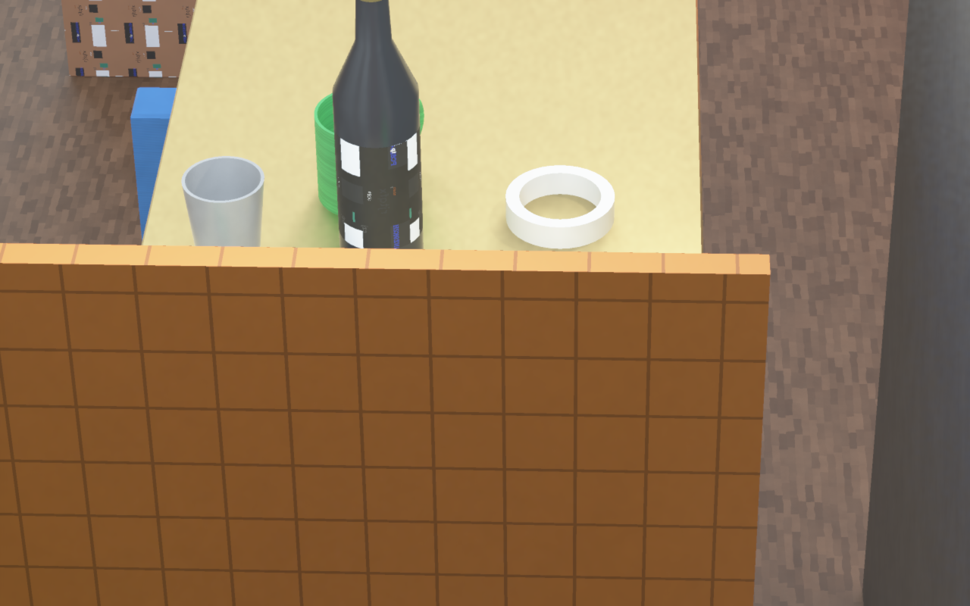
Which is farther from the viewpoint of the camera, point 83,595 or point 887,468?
point 887,468

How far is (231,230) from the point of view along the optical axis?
276.6 cm

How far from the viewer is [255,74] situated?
3.115 meters

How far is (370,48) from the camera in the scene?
2702 mm

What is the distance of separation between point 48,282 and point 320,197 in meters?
1.090

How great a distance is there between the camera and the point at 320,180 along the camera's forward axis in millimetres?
2918

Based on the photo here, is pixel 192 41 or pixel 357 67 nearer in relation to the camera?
pixel 357 67

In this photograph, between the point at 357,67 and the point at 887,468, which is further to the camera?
the point at 887,468

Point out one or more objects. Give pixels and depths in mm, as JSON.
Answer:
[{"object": "cup", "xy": [224, 201], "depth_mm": 2744}]

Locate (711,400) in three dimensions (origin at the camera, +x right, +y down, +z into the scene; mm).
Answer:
(136, 58, 1882)

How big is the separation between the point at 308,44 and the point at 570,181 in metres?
0.375

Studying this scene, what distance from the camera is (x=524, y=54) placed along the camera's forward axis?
314.0 cm

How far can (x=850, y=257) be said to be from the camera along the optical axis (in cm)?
446.6

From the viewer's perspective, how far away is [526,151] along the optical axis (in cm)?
300.0

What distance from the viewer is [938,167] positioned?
3052mm

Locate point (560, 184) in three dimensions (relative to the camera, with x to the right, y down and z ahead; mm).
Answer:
(70, -111, 2934)

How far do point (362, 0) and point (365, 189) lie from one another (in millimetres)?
181

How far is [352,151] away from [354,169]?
1.9 cm
